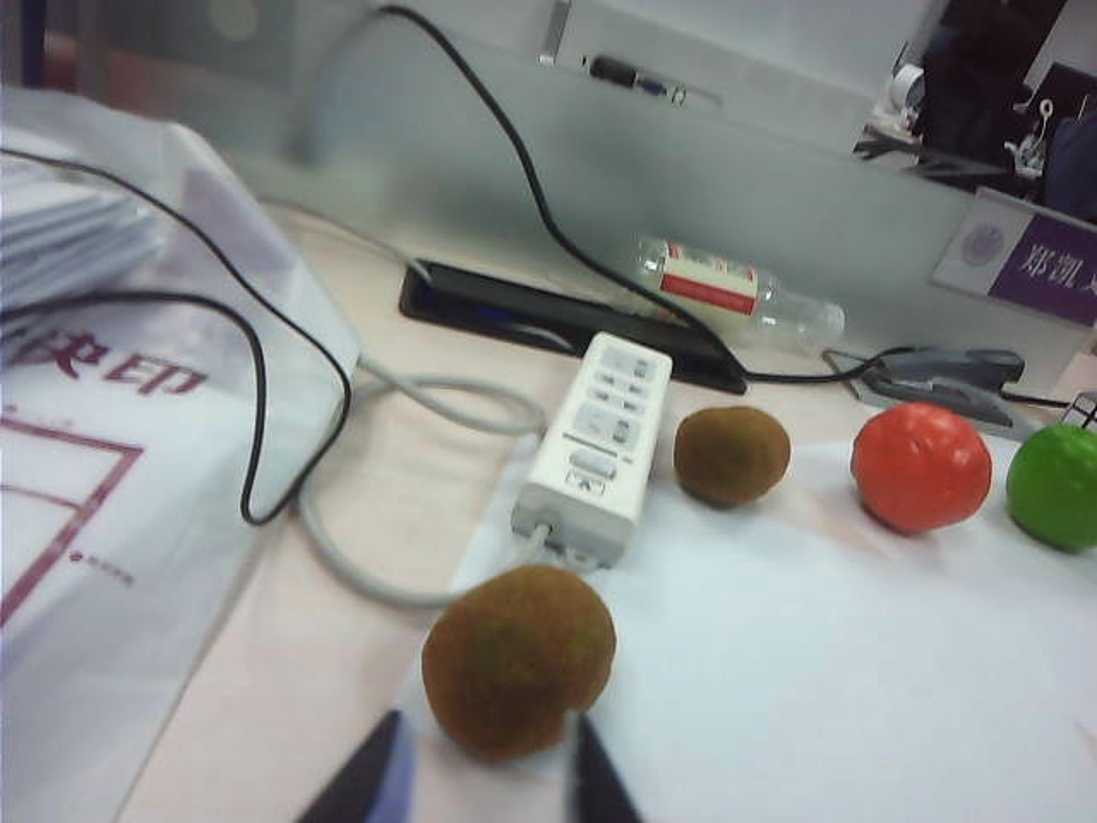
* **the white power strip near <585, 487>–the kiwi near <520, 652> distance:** 0.12 metres
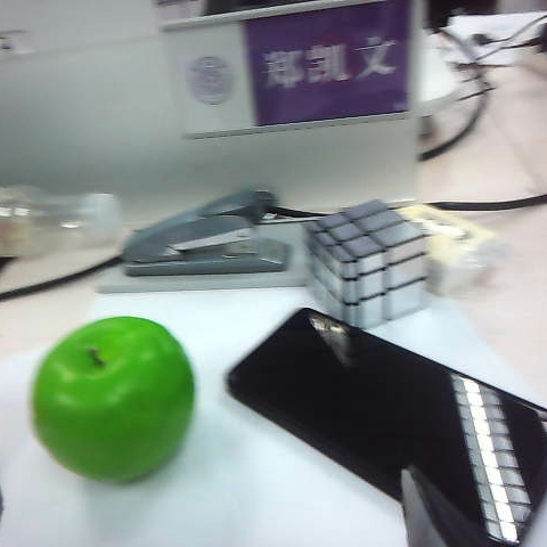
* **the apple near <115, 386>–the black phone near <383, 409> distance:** 0.13 metres
